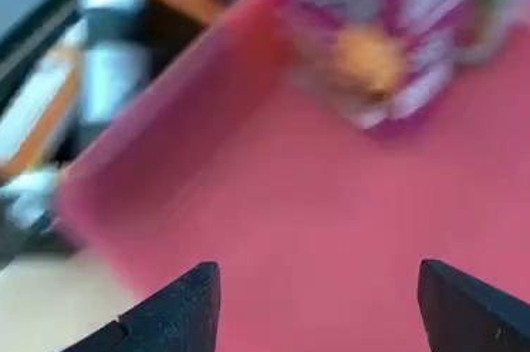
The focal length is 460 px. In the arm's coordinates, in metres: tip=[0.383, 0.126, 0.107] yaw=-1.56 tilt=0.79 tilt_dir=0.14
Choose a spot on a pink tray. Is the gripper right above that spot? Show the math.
Pink tray: at (230, 176)
Where the gripper would land: (329, 340)
Error right in the picture ≈ -0.050 m
Error up in the picture ≈ 0.087 m
Picture right, in the arm's axes = (cos(yaw), sin(yaw)) = (cos(-1.56), sin(-1.56)) = (0.011, -1.000)
Picture up, in the arm's axes = (-sin(yaw), cos(yaw)) = (1.000, 0.011)
Move = error right · picture right + error up · picture up = -0.050 · (0.011, -1.000) + 0.087 · (1.000, 0.011) = (0.086, 0.051) m
New position = tip + move = (0.383, 0.126) + (0.086, 0.051) = (0.469, 0.177) m
Length of the move = √(0.086² + 0.051²) = 0.100 m
Lined up (within 0.02 m)? 0.100 ≥ 0.02, so no
